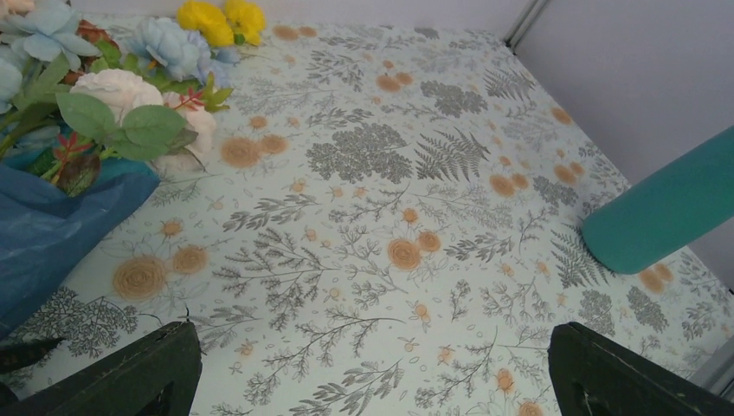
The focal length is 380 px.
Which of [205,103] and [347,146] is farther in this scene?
[347,146]

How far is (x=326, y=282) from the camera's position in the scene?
1.224 feet

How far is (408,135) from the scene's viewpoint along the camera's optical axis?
21.35 inches

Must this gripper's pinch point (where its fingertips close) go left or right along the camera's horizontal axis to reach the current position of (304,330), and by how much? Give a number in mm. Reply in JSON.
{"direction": "left", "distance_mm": 60}

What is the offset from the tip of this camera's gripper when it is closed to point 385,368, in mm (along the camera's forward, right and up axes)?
(248, 14, -114)

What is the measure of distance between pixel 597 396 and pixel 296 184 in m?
0.383

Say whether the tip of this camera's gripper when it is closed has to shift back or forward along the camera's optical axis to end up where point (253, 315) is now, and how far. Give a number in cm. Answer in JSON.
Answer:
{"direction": "forward", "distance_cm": 23.7}

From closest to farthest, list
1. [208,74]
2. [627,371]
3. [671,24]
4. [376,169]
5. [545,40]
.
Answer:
[627,371] < [208,74] < [376,169] < [671,24] < [545,40]

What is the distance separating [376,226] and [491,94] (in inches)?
15.96

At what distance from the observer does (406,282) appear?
40.3 cm

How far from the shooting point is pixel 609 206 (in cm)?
50.2

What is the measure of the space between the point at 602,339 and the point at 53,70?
0.434 metres

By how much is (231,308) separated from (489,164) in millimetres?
415

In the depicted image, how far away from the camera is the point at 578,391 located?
8.2 centimetres

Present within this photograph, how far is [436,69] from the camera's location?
2.209 feet

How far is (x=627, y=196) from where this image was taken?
47.8 cm

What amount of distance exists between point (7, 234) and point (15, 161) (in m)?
0.118

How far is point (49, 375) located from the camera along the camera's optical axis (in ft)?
0.869

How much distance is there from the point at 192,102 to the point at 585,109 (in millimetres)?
752

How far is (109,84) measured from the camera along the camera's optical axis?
311 mm

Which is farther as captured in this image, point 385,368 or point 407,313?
point 407,313

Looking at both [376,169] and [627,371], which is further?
[376,169]

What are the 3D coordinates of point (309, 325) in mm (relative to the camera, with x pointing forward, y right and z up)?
(344, -54, -109)

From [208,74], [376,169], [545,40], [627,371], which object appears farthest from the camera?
[545,40]

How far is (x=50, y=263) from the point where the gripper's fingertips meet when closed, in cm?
27.0

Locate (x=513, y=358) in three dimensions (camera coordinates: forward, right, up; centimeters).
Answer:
(39.2, 15.3, -15.9)

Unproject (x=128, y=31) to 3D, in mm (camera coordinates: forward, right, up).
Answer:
(483, -313, 228)
